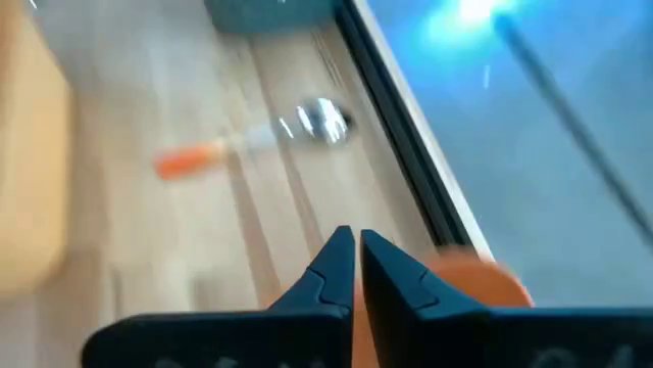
Which side edge of the frame is the orange handle farthest from: right or left? right
To approach the orange handle, should a gripper at the image's centre head left or right in the picture? left
